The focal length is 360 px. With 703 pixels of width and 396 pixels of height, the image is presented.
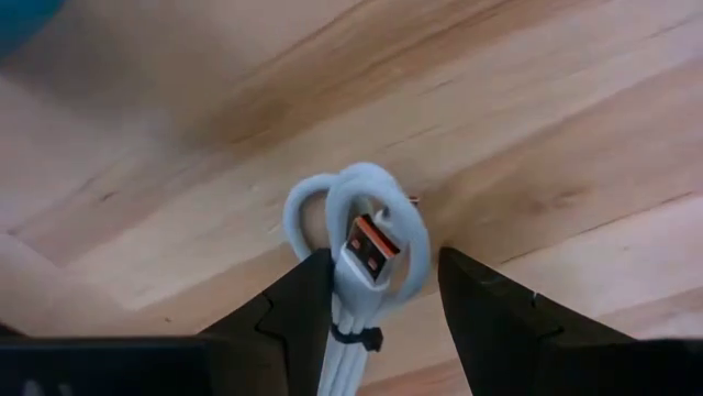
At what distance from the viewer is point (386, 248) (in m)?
0.091

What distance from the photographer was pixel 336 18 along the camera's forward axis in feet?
0.214

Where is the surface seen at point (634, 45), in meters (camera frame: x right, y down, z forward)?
(0.056, -0.031, 0.070)

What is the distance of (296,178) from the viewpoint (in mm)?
86

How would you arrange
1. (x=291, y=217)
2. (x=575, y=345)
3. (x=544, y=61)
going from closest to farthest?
(x=575, y=345)
(x=544, y=61)
(x=291, y=217)

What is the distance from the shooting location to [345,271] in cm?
9.5

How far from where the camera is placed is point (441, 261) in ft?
0.334

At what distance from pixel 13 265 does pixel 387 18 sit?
0.121 metres

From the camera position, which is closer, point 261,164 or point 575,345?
point 575,345

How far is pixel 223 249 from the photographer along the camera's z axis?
0.100 metres

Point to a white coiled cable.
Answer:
(363, 235)

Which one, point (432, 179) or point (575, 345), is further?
point (432, 179)

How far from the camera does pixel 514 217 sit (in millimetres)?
96

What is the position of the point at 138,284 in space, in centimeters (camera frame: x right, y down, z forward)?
(-6.6, 2.5, 10.7)

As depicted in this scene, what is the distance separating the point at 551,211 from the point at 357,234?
0.053 m

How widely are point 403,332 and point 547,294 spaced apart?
5.0 centimetres

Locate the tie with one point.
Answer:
(352,334)

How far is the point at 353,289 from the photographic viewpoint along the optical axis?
0.097 m

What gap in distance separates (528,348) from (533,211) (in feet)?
0.147
